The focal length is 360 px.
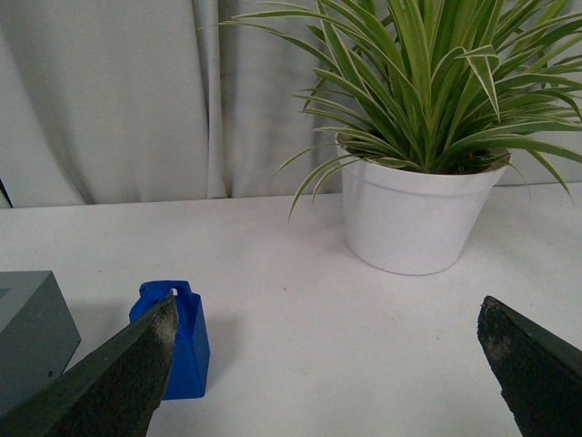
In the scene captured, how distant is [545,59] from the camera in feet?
1.114

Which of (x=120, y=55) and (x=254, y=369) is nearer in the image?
(x=254, y=369)

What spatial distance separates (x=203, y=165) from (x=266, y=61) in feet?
0.559

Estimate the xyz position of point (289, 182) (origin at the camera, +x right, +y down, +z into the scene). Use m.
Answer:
(-0.003, -0.064, 0.573)

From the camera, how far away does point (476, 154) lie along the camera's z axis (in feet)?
1.238

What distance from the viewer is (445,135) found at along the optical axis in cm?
36.8

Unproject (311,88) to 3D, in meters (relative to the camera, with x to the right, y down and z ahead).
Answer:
(0.026, -0.175, 0.472)

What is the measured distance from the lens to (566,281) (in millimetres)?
405

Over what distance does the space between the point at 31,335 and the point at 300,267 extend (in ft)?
0.853

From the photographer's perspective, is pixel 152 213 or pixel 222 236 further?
pixel 152 213

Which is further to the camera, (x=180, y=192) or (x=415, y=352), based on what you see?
(x=180, y=192)

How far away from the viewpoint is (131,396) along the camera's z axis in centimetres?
7.6

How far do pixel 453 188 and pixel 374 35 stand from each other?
0.155 m

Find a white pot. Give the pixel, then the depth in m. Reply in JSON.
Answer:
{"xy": [414, 214], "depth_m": 0.360}

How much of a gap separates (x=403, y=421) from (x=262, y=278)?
7.96 inches

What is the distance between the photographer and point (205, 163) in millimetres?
526

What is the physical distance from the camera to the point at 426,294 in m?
0.385

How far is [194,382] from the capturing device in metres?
0.270
